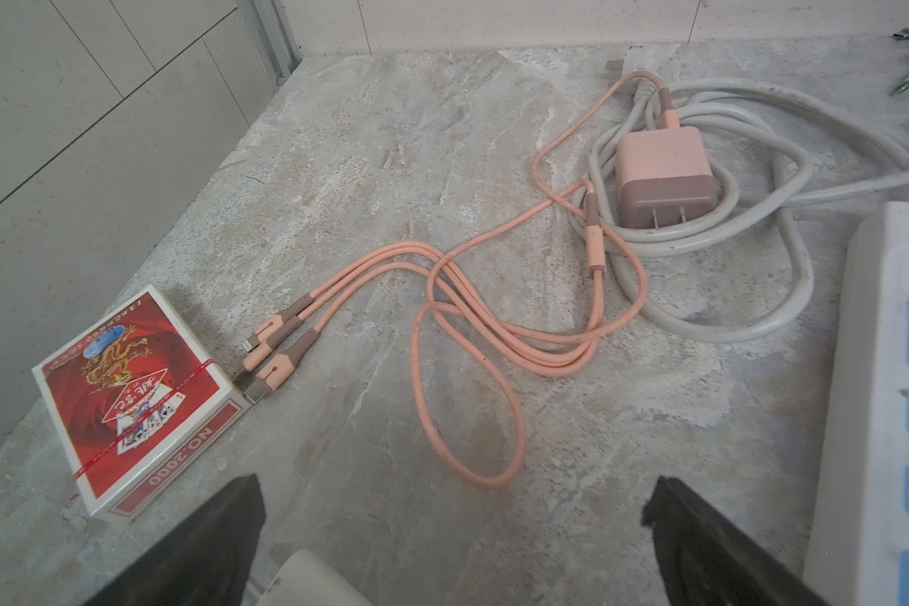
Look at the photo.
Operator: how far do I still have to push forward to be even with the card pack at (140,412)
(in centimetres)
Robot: ~6.3 cm
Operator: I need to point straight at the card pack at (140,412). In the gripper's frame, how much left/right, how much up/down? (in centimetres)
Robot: left: 13.2 cm / down: 4.3 cm
